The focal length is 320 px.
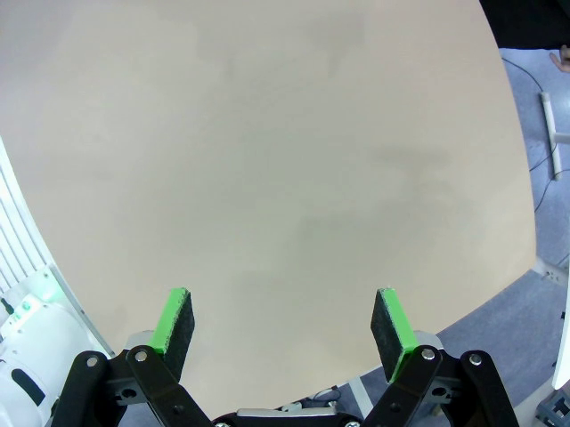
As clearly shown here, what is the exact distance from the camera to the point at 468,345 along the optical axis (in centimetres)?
154.8

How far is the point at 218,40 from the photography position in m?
0.27

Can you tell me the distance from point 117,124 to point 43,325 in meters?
0.36

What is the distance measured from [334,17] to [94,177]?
29.3 cm

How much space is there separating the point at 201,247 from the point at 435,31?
35.5cm

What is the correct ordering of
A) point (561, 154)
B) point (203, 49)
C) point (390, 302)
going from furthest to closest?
point (561, 154) → point (203, 49) → point (390, 302)

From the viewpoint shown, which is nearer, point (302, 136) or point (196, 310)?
point (302, 136)

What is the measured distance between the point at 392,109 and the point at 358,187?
0.298 ft

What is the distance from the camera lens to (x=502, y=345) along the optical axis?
1619 millimetres

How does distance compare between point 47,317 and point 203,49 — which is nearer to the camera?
point 203,49

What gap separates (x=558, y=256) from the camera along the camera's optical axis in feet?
5.02

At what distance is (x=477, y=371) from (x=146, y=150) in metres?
0.31

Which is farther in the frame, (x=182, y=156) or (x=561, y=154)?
(x=561, y=154)

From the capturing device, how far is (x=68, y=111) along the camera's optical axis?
0.26 metres

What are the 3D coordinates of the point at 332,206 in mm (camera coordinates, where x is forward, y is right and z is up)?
(328, 47, 14)

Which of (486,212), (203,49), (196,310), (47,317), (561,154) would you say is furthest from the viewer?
(561,154)

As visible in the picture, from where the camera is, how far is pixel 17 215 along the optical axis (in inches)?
15.62

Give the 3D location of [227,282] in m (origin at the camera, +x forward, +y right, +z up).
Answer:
(0.331, -0.063, -0.066)

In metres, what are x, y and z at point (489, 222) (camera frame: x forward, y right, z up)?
(0.364, 0.266, -0.003)

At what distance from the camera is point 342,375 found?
38.6cm

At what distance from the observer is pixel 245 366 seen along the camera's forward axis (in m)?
0.36

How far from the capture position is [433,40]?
0.975 feet

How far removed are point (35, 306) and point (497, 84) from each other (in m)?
0.77
